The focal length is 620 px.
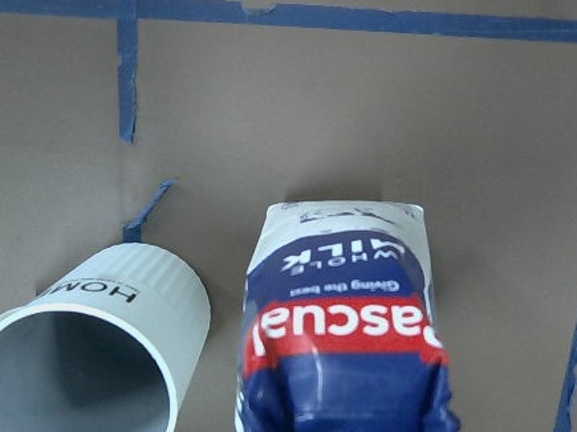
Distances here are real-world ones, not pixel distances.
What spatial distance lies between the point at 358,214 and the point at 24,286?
0.206 metres

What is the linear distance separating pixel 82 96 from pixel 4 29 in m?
0.047

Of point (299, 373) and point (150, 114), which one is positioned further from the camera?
point (150, 114)

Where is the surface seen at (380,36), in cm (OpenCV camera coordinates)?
(4.3, -8.4, 29.5)

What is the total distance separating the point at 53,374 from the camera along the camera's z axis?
11.60 inches

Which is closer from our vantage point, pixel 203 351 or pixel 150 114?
pixel 150 114

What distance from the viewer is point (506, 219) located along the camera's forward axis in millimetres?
312

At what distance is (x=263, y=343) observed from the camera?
0.545ft

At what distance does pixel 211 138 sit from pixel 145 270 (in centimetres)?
7.4

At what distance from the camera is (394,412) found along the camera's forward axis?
5.94 inches

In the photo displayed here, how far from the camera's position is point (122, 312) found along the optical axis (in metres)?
0.243

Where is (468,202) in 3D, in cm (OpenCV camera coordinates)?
(9.1, -0.7, 31.1)

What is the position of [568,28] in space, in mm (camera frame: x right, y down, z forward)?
(129, -87, 289)

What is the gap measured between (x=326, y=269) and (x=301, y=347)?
0.032 meters

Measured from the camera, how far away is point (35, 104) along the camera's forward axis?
313 mm

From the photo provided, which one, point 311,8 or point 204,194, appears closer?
point 311,8

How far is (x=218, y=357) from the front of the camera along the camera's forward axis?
13.49 inches

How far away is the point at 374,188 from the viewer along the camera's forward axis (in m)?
0.312

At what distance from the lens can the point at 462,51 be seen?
0.964 ft

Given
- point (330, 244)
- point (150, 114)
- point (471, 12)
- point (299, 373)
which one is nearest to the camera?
point (299, 373)

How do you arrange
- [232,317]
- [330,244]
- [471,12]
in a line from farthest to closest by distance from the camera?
[232,317], [471,12], [330,244]

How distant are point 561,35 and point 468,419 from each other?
20.7 cm
